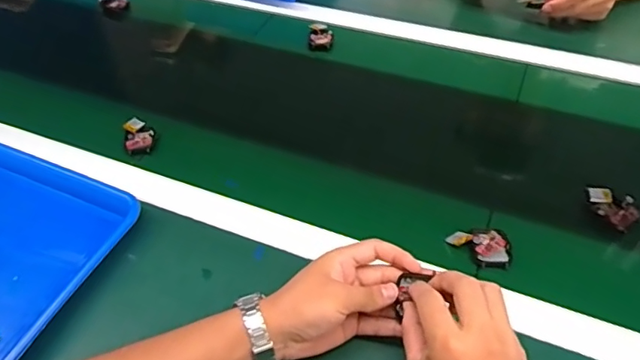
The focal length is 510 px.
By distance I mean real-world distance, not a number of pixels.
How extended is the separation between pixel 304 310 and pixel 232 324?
0.195 ft

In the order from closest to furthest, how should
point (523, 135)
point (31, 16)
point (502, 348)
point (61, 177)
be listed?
1. point (502, 348)
2. point (61, 177)
3. point (523, 135)
4. point (31, 16)

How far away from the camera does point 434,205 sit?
2.049 feet

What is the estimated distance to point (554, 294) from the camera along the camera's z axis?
1.705ft

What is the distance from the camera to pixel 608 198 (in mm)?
567

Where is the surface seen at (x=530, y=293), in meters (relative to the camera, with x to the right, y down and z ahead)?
(0.204, 0.112, 0.517)

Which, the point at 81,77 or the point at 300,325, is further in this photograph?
the point at 81,77

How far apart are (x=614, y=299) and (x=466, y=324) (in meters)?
0.25

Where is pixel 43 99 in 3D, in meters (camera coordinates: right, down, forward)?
(-1.022, -0.295, 1.834)

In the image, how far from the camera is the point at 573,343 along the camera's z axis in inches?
18.66

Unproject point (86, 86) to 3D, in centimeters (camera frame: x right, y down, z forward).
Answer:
(-93.2, -37.1, 198.4)

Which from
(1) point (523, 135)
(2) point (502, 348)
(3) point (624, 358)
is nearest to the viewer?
(2) point (502, 348)

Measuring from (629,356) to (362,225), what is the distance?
28.5 centimetres

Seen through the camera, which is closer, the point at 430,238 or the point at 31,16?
the point at 430,238

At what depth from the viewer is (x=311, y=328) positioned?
402 mm

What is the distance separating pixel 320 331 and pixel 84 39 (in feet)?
5.92

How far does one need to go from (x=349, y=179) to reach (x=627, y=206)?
11.52 inches

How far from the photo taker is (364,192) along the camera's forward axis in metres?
0.62

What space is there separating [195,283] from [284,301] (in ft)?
0.42

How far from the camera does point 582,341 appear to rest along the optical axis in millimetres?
477

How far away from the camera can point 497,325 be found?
1.194 feet

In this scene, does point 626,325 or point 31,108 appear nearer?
point 626,325

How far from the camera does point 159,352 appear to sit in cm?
38.4
